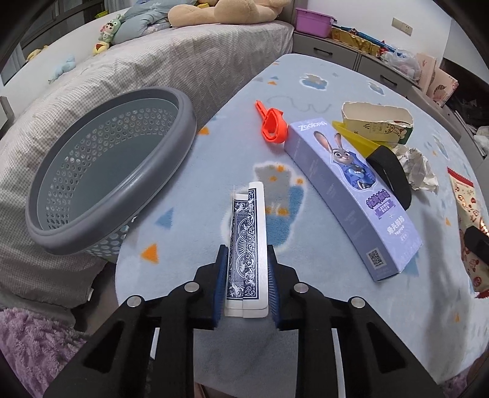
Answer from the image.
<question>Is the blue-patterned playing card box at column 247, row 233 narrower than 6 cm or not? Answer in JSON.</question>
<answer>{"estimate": true}</answer>
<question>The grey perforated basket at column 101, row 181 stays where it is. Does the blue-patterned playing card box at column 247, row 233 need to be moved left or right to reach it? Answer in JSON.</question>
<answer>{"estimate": "left"}</answer>
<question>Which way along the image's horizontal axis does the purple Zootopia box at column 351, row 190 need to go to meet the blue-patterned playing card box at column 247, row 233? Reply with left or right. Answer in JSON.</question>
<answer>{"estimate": "left"}</answer>
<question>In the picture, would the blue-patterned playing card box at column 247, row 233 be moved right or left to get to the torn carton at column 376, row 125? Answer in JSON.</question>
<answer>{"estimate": "right"}</answer>
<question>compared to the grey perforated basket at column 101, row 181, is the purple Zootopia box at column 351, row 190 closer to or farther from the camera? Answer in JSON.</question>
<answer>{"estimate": "closer"}</answer>
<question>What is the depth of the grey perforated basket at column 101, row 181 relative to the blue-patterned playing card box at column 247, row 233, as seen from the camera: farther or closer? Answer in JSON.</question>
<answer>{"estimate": "farther"}</answer>
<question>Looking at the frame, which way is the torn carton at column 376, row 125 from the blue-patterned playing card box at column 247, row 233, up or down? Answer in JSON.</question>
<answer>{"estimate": "up"}</answer>
